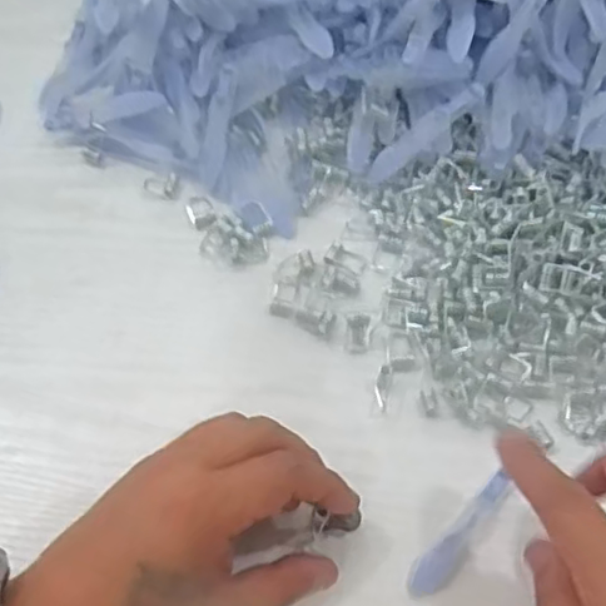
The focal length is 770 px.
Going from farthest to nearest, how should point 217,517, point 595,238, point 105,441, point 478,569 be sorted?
point 595,238 > point 105,441 > point 478,569 > point 217,517

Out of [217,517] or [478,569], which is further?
[478,569]

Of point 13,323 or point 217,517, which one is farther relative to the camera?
point 13,323

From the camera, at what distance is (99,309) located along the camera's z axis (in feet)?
1.447

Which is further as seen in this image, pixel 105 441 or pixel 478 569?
pixel 105 441

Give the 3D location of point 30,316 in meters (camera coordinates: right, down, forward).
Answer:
(-0.158, 0.008, 0.441)

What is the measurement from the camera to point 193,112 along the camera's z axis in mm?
504

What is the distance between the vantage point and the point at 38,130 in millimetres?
524

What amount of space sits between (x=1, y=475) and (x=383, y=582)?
0.675 feet

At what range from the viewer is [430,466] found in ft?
1.287

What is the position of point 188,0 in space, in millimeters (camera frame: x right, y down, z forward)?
(-75, -186, 525)

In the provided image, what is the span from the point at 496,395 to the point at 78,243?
0.257 m

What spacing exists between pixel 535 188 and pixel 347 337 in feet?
0.433

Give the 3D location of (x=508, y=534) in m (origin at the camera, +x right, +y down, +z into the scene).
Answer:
(0.099, 0.113, 0.371)

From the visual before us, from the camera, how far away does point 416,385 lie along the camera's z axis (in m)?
0.415

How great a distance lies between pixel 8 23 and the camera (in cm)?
57.8

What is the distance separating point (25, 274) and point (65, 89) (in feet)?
0.480

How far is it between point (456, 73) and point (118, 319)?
24.8cm

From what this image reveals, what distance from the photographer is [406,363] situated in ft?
1.382

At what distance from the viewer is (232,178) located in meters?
0.490

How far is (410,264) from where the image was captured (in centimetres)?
45.7

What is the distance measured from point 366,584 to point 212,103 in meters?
0.303

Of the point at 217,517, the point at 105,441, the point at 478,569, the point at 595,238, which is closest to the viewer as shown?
the point at 217,517
